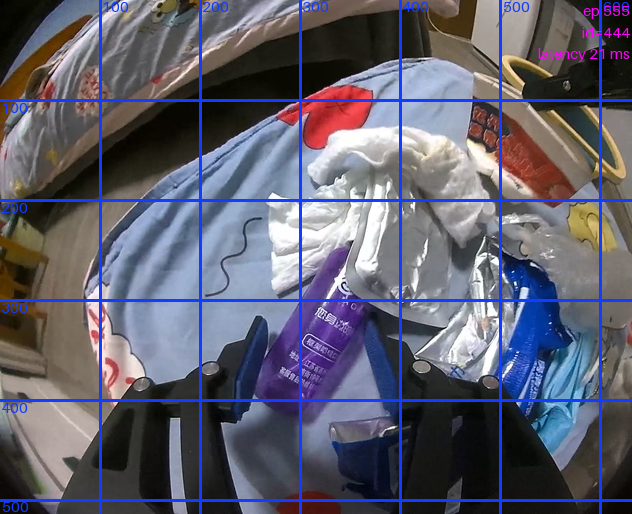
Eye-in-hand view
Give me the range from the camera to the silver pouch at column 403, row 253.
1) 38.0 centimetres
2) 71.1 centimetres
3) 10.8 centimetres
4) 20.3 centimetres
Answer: 3)
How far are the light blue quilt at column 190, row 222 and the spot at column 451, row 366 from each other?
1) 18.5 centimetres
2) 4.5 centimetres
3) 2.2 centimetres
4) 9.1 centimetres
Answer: 1)
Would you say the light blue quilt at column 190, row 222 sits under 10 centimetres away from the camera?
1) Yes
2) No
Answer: 2)
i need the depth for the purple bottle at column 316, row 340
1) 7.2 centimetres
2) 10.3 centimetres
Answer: 2)
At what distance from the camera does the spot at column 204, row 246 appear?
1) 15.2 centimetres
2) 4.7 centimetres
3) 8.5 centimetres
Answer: 1)
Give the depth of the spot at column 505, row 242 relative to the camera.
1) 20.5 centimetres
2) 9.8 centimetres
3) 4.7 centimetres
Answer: 2)
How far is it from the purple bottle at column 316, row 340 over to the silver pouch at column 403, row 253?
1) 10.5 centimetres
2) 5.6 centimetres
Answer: 2)
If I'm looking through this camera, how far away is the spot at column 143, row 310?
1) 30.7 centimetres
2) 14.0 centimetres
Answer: 2)
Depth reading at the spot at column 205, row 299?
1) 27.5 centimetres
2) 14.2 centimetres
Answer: 2)
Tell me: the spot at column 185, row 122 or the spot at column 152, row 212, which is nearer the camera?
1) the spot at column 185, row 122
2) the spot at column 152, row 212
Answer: 2)
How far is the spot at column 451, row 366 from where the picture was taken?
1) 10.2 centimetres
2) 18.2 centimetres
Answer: 1)
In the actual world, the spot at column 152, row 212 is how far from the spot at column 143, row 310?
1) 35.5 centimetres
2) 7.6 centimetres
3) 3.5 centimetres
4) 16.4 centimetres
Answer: 2)
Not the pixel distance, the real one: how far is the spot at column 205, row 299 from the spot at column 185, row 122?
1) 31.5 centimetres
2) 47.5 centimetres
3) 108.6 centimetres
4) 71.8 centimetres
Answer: 4)
